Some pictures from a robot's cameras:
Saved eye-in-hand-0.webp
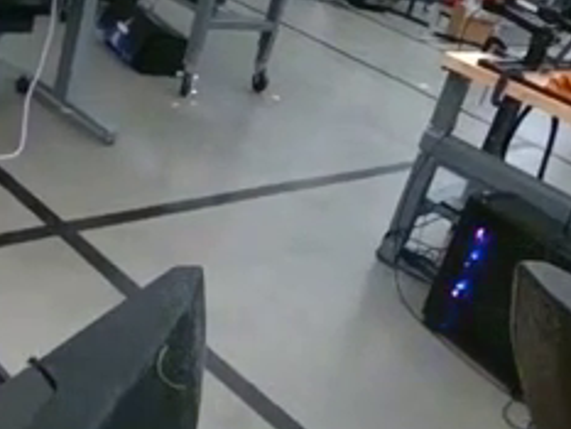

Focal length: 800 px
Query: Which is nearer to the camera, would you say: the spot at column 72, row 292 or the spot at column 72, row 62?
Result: spot at column 72, row 292
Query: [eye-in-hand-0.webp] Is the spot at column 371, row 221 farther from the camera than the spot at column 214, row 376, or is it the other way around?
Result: spot at column 371, row 221
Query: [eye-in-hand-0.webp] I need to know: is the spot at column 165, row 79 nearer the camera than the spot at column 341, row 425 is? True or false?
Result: False
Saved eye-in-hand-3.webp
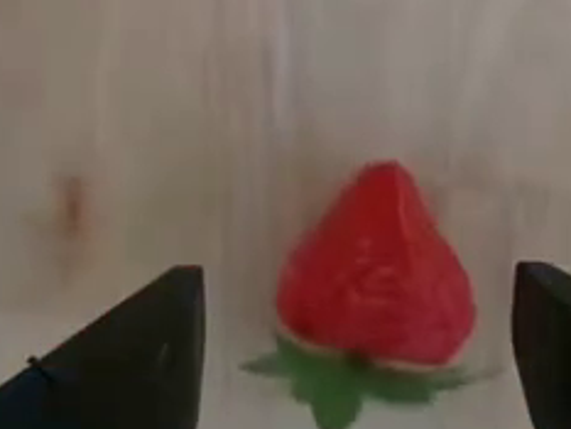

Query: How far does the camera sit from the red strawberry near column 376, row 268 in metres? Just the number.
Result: 0.12
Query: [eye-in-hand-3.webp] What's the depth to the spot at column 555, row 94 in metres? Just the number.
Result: 0.14
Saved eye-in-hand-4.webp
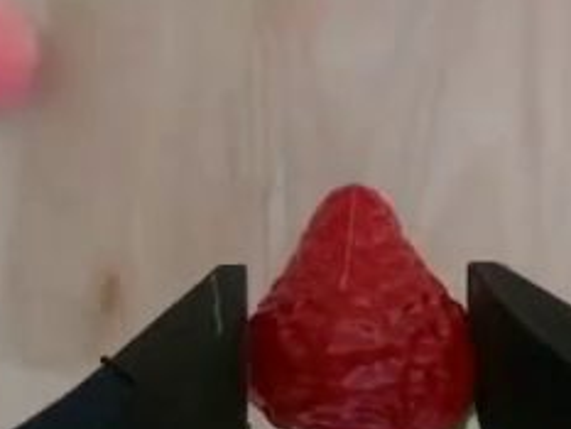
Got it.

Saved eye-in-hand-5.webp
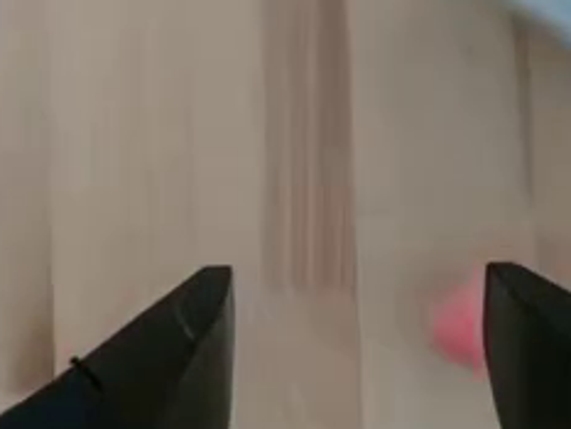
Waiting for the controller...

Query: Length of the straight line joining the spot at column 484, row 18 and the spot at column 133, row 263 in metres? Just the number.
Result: 0.11
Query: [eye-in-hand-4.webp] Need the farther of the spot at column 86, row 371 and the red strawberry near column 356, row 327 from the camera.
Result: spot at column 86, row 371
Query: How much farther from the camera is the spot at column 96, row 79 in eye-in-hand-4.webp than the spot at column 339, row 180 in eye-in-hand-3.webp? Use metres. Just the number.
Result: 0.03
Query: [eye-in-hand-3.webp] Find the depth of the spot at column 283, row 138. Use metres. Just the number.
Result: 0.14
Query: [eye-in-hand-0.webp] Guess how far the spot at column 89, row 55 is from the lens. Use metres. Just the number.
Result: 4.17
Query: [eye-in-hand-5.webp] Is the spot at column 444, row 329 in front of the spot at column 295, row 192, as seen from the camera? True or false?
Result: True
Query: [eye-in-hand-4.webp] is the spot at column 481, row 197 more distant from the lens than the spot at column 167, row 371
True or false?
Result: True
